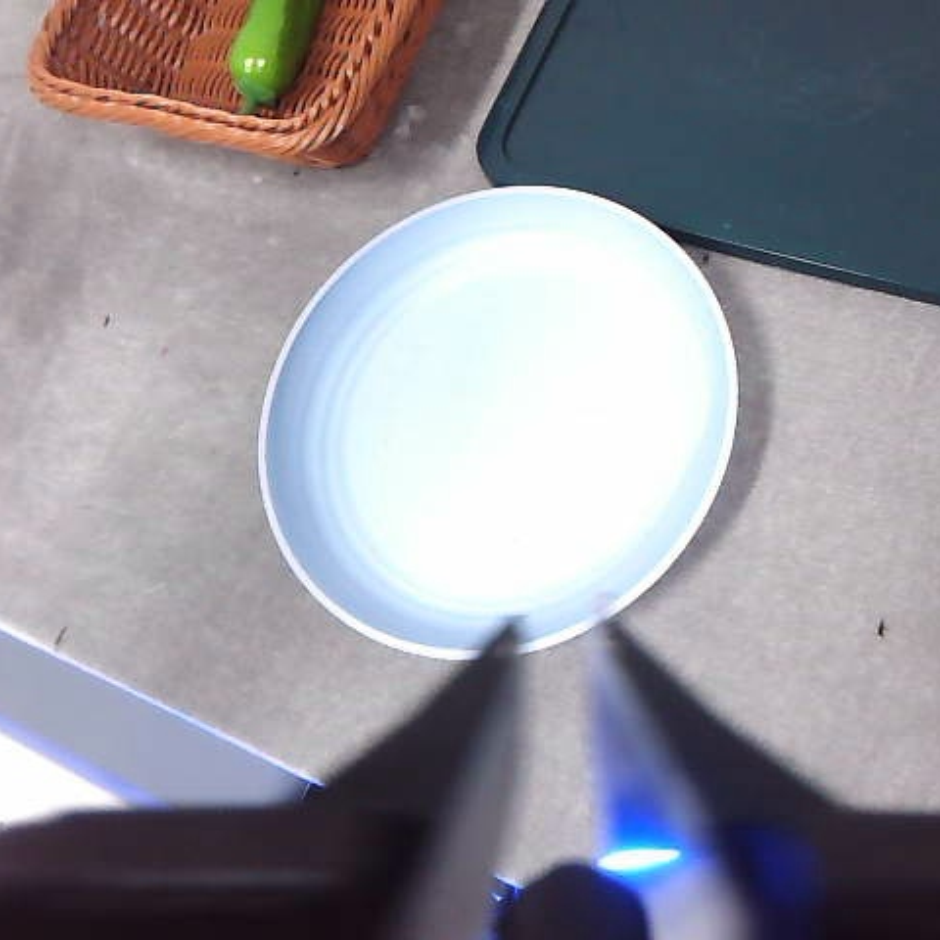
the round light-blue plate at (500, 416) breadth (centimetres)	20
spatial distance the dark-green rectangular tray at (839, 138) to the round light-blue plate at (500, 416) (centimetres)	18
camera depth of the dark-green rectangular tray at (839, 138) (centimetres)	37
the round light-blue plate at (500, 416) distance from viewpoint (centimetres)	38
